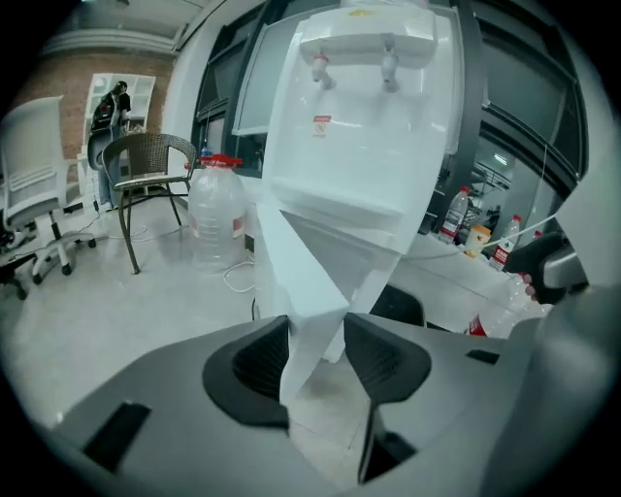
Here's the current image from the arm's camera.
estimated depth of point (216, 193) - 505 millimeters
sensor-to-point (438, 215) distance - 442 millimeters
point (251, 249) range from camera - 807 millimeters
